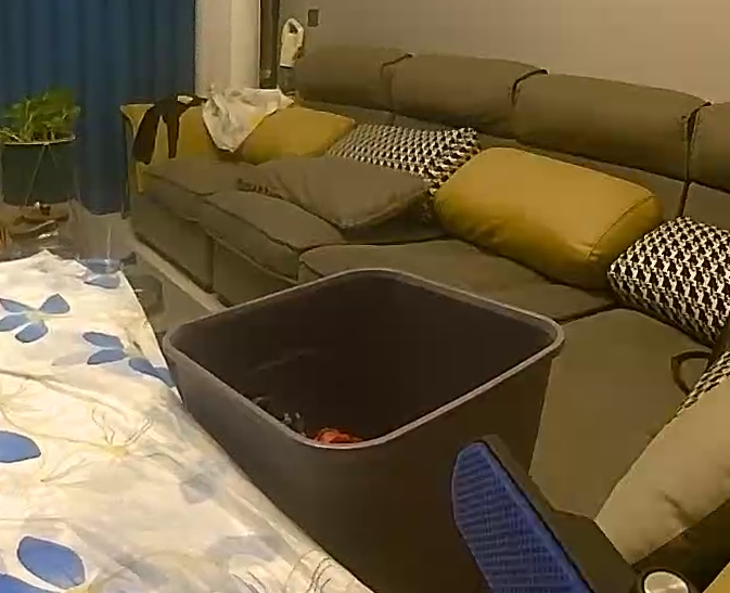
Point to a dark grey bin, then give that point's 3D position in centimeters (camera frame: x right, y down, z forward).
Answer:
(463, 414), at (6.0, 6.9, 39.1)

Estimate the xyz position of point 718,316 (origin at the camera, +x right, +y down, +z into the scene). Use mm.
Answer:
(767, 48, 1291)

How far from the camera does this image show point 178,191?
7.966 feet

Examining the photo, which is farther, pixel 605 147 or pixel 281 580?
pixel 605 147

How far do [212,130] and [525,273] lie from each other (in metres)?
1.681

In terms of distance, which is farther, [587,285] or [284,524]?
[587,285]

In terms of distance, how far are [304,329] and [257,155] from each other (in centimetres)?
217.1

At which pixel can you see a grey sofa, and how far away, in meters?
[605,130], 1.870 meters

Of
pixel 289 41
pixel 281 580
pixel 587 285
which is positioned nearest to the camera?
pixel 281 580

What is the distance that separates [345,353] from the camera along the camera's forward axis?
2.035 feet

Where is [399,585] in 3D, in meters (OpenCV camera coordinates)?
(0.031, 0.187, 0.412)

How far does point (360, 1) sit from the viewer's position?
295.4 centimetres

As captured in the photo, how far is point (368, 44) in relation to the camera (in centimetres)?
297.3

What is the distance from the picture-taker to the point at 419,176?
6.848 feet

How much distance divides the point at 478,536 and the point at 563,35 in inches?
92.06

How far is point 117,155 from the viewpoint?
3.354 metres

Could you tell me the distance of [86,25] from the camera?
10.000 ft

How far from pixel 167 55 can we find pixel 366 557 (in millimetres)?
3500

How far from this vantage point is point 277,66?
11.577 feet
